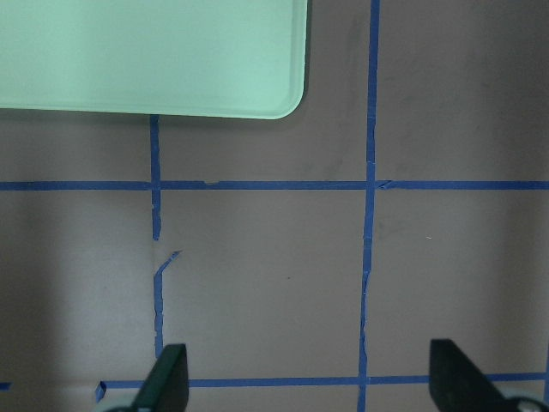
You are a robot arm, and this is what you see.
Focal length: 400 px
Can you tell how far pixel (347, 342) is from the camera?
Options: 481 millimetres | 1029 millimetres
481 millimetres
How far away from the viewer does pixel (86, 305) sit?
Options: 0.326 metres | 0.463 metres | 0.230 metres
0.463 metres
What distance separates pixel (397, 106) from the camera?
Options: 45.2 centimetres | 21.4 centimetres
45.2 centimetres
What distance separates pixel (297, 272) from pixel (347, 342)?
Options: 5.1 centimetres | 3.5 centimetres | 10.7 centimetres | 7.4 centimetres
10.7 centimetres
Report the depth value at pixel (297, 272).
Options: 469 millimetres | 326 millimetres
469 millimetres
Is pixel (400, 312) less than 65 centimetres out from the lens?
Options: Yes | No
Yes
